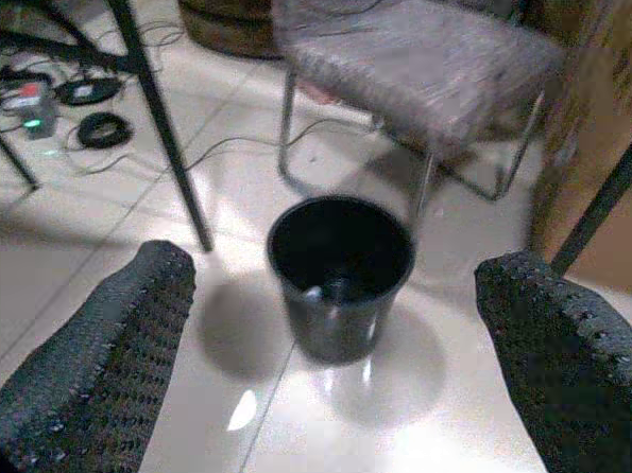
[request] Distance of the bin near (339, 272) relative to the point at (122, 209)? A rough figure will do. Reply in plain English.
[reply] They're about 0.57 m apart.
[request] I need to know which of the bin near (339, 272) and the point at (47, 187) is farther from the camera. Reply in plain English.
[reply] The point at (47, 187) is the more distant one.
[request] Which lies at the greater depth: the point at (500, 213) or the point at (109, 366)? Reply in plain English.
[reply] The point at (500, 213) is the farther one.
